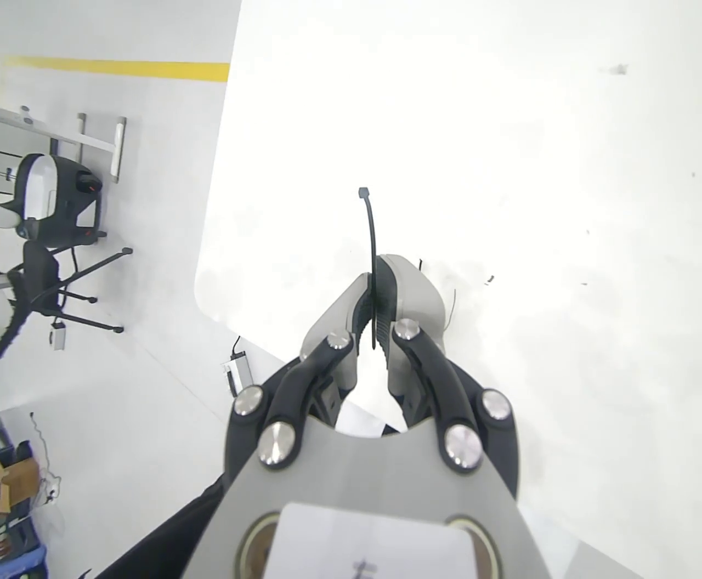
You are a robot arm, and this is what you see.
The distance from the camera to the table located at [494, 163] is 0.250m.
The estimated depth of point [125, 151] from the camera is 1.881m.
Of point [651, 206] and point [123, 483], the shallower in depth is point [651, 206].
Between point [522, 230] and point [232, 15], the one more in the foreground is point [522, 230].
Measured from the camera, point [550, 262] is 0.232m away.
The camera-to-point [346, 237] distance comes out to 0.322m.
